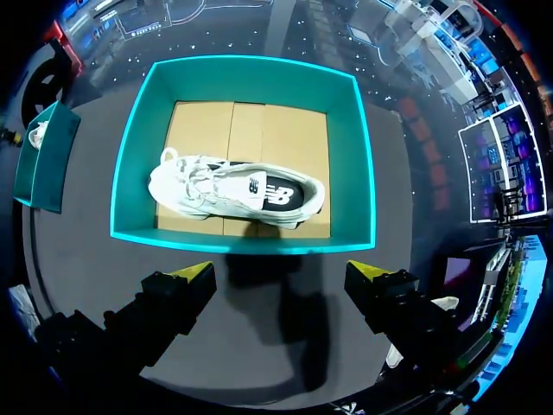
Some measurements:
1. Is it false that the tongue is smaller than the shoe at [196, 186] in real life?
No
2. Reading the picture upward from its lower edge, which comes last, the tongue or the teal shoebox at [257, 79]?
The teal shoebox
